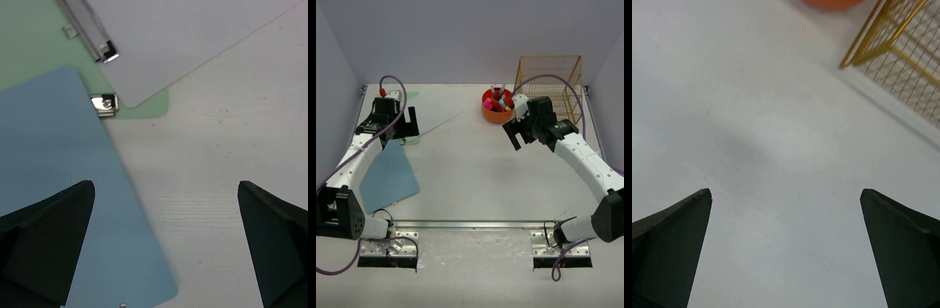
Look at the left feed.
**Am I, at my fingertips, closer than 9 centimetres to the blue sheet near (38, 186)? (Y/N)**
N.

